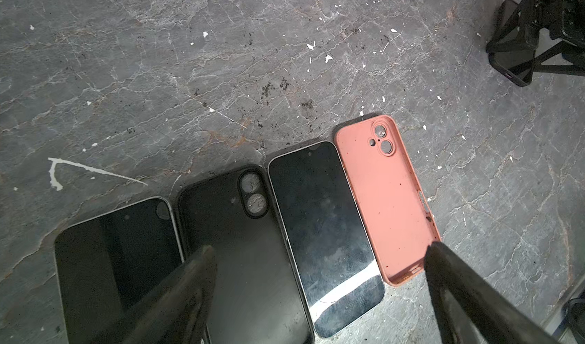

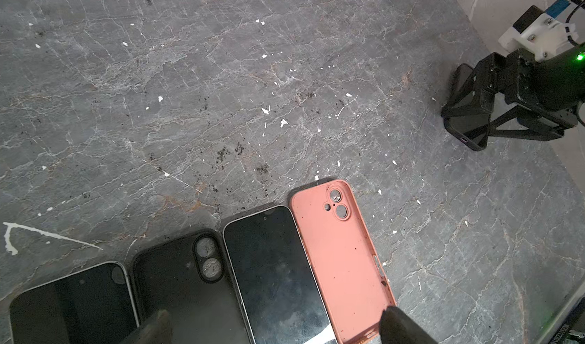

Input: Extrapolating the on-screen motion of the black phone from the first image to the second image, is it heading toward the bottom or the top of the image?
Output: the bottom
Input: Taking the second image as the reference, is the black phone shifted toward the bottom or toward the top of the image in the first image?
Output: toward the top
